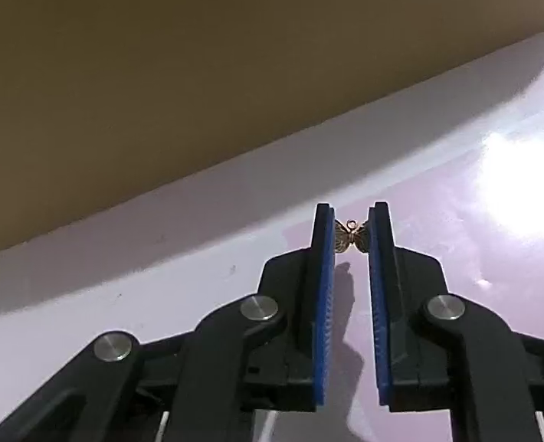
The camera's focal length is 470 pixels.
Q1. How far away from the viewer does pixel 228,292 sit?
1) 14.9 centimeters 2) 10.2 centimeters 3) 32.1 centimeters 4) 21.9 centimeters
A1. 1) 14.9 centimeters

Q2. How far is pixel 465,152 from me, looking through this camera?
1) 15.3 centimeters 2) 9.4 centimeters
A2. 1) 15.3 centimeters

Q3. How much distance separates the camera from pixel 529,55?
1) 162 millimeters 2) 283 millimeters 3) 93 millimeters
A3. 1) 162 millimeters

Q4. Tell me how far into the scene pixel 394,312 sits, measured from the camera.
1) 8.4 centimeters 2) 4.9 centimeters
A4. 1) 8.4 centimeters

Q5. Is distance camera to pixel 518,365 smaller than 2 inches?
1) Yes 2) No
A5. 2) No

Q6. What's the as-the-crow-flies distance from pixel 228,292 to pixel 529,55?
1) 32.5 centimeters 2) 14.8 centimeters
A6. 2) 14.8 centimeters

